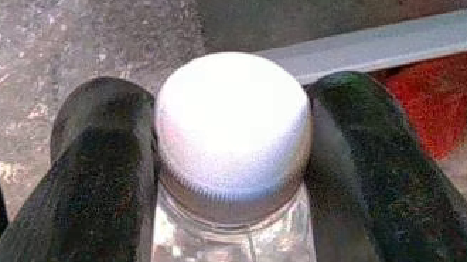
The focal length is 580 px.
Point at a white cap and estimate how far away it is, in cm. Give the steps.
Pixel: (231, 114)
Edge pixels: (233, 53), (233, 224)
Size in pixels = 224 - 53 = 171 px
Real size ≈ 2.8 cm
Distance = focal length × real size / size in pixels = 580 × 2.8 / 171 = 9.5 cm
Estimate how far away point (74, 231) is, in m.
0.062
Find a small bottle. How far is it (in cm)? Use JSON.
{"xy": [234, 251], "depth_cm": 10.3}
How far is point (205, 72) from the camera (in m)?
0.094
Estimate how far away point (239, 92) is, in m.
0.092
